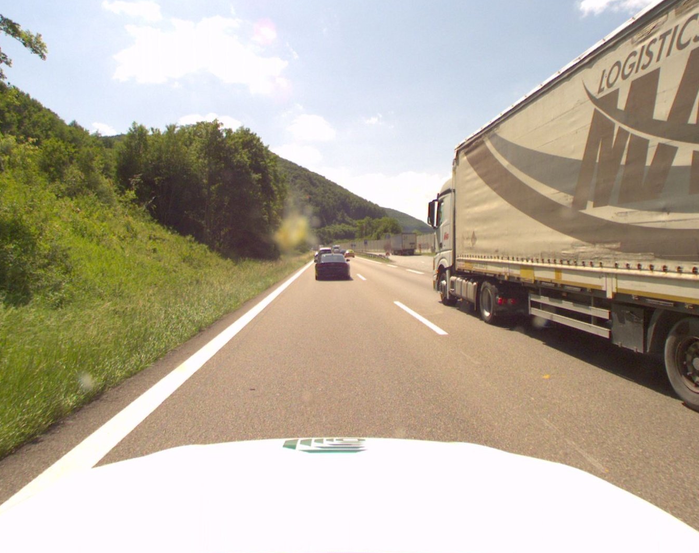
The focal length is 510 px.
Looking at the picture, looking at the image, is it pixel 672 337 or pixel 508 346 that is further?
pixel 508 346

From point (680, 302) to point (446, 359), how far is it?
2.94 metres

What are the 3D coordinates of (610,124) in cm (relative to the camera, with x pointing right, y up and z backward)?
(303, 176, -606)

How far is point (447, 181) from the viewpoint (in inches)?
546

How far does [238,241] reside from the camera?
45652 millimetres

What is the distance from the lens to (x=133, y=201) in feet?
150

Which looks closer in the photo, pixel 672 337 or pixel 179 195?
pixel 672 337

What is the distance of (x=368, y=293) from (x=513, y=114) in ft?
34.5

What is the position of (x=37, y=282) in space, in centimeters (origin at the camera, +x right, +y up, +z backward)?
(-721, -13, -1126)

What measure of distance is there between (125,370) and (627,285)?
5989 millimetres

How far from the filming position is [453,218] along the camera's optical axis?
13169 millimetres

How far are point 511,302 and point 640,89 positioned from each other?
488cm

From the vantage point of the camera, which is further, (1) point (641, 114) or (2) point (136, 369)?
(2) point (136, 369)

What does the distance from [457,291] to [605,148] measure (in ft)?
23.4

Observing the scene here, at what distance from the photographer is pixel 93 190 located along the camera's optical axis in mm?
36265

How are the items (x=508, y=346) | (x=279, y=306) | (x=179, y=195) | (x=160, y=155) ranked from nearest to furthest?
(x=508, y=346) < (x=279, y=306) < (x=160, y=155) < (x=179, y=195)

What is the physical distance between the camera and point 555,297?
8319 millimetres

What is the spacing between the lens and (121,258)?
17955mm

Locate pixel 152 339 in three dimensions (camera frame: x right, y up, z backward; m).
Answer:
(-3.01, -0.94, -7.55)

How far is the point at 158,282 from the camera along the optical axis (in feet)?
57.6

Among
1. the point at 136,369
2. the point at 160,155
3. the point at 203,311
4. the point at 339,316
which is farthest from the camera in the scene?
the point at 160,155

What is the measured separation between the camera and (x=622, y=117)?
5.82 metres

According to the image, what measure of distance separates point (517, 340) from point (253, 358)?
14.5ft
